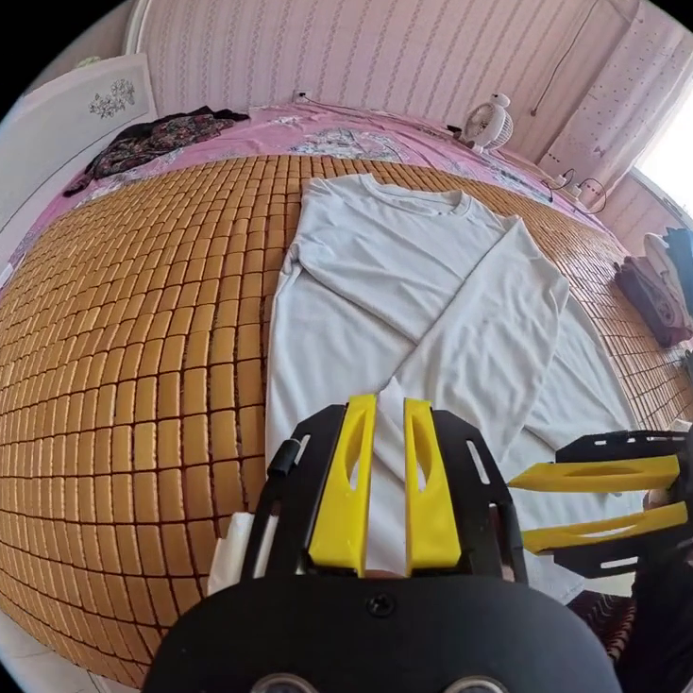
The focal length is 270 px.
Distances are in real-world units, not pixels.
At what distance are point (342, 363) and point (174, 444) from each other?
192mm

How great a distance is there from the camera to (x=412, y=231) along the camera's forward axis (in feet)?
1.551

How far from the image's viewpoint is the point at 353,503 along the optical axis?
0.067 meters

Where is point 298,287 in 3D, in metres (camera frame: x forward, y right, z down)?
(0.341, -0.062, -0.076)

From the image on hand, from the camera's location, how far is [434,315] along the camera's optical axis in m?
0.344

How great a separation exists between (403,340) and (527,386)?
0.180m

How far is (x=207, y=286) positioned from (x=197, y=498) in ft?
0.869

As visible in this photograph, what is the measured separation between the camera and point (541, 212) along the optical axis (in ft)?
2.527

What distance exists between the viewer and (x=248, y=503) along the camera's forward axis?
20.0 centimetres

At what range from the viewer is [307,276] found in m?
0.356

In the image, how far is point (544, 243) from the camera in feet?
1.951

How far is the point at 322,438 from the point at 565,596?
0.350 m

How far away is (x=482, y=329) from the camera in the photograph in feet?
1.130

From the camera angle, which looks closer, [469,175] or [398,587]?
[398,587]

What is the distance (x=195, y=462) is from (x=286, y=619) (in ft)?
0.752

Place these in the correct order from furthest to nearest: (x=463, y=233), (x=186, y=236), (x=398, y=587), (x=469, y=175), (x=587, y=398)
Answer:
(x=469, y=175) > (x=463, y=233) > (x=186, y=236) > (x=587, y=398) > (x=398, y=587)

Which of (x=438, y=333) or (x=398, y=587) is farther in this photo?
(x=438, y=333)

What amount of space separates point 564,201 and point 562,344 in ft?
4.305

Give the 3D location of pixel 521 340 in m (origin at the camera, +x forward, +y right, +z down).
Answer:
(0.345, 0.260, -0.018)

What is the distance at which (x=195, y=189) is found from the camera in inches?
20.98

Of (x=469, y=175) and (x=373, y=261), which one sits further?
(x=469, y=175)

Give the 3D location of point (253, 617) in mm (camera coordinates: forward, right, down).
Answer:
(35, -23, 54)

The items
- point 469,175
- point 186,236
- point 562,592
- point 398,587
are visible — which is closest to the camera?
point 398,587
